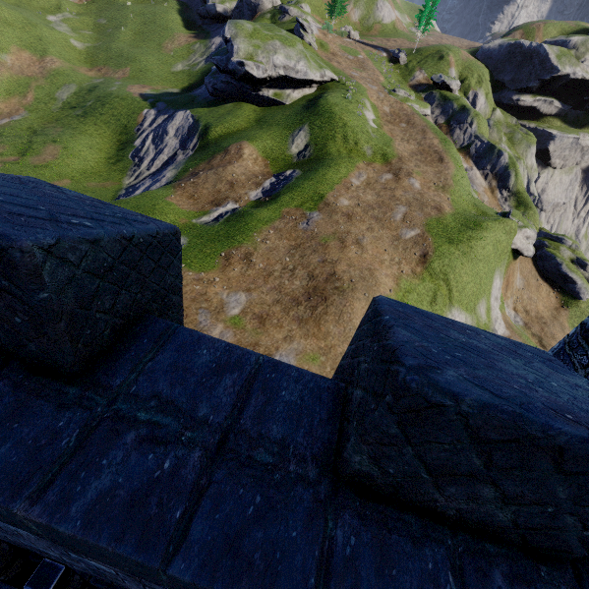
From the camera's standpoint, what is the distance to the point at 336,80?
129 ft

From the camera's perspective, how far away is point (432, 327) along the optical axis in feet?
6.44

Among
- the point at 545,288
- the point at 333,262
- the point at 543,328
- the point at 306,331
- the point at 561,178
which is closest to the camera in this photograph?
the point at 306,331

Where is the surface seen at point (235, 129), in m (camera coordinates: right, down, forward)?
(-6.59, -18.53, 35.48)

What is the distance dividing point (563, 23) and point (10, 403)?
3540 inches

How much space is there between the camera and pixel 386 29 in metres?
62.2

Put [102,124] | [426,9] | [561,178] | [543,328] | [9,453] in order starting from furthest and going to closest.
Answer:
[561,178] > [426,9] > [102,124] > [543,328] > [9,453]

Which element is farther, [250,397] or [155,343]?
[155,343]

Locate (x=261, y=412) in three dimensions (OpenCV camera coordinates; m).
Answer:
(-0.21, 0.76, 2.03)

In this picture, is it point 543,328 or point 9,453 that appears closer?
point 9,453

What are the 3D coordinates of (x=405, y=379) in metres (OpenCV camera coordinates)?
(0.44, 0.33, 1.24)

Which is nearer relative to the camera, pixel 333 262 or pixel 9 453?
pixel 9 453

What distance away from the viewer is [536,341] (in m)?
29.4

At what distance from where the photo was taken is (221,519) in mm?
1562

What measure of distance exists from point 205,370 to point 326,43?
58899 millimetres

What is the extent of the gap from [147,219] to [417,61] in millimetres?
65286

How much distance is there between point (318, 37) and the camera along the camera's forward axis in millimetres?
46744

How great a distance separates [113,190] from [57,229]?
40.6 m

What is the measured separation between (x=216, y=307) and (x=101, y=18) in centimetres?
7222

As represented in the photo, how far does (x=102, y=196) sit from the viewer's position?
3405 cm

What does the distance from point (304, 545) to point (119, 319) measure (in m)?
1.74

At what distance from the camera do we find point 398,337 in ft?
5.22

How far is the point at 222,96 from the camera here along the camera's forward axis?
40.5 metres
